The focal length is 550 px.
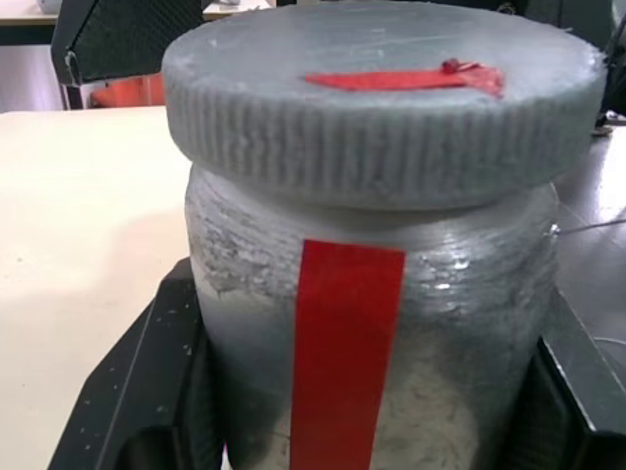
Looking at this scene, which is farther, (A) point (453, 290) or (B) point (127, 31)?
(B) point (127, 31)

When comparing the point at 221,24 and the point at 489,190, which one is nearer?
the point at 489,190

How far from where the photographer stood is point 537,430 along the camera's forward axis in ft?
0.214

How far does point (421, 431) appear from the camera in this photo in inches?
2.46

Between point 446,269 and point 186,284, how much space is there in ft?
0.121

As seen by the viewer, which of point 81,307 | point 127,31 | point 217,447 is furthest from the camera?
point 81,307

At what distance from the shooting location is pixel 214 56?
0.061 m

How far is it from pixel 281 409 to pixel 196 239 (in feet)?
0.073

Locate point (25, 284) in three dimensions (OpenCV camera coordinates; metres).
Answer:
(-0.153, 0.027, 0.285)

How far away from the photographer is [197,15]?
0.125 meters

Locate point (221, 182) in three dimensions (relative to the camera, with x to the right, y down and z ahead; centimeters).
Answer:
(-1.0, -0.6, 5.9)

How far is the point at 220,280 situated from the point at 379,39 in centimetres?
3.5

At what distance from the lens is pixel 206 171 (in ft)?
0.200

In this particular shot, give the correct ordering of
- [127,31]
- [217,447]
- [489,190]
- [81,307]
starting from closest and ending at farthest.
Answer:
1. [489,190]
2. [217,447]
3. [127,31]
4. [81,307]

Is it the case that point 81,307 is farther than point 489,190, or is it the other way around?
point 81,307

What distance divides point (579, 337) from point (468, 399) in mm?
17

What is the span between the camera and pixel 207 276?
0.207ft

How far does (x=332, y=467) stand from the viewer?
0.214ft

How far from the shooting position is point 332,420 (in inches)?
2.43

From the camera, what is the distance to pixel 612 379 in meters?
0.062

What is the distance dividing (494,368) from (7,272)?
300 millimetres

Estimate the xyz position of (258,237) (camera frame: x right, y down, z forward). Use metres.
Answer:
(-0.006, 0.000, 0.057)
